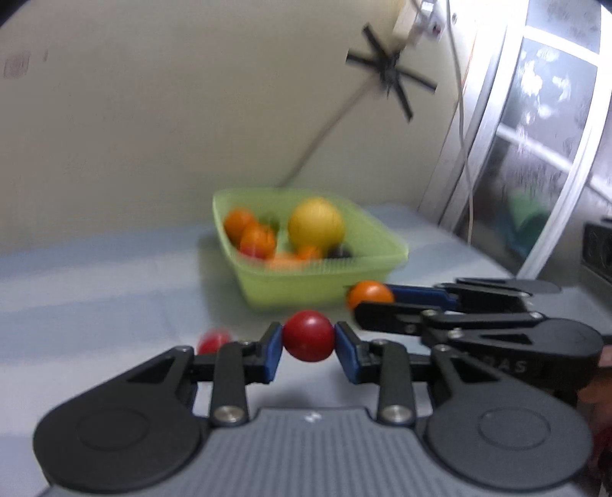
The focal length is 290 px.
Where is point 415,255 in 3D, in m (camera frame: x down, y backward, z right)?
(-0.012, -0.412, 0.155)

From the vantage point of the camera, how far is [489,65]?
0.442m

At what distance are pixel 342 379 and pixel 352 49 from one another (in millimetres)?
423

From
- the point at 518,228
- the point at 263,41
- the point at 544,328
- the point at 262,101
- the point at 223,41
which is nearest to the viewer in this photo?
the point at 544,328

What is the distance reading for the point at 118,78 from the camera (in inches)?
7.91

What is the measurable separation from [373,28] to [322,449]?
487 millimetres

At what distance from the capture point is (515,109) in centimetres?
45.8

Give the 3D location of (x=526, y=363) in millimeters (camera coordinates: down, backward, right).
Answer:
(46, -96, 97)

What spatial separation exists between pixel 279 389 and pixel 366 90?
16.92 inches

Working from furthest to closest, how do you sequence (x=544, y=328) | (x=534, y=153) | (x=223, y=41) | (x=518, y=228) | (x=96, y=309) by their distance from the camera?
(x=518, y=228) → (x=534, y=153) → (x=223, y=41) → (x=96, y=309) → (x=544, y=328)

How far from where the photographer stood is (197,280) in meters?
0.262

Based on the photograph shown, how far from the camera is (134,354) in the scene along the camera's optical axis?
0.568 ft

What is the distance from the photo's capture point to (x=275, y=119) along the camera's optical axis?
1.134 ft

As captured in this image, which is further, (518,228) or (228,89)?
(518,228)

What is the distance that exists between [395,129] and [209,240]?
0.385 meters

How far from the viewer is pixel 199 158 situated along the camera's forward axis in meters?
0.319

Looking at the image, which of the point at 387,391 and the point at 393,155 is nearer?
the point at 387,391

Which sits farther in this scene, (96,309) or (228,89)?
(228,89)

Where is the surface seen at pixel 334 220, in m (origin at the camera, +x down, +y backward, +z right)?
(-0.048, -0.322, 0.026)

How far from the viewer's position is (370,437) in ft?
0.166

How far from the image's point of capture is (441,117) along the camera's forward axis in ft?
1.724

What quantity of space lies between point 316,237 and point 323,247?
1.5 cm

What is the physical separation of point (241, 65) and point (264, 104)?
0.064 meters
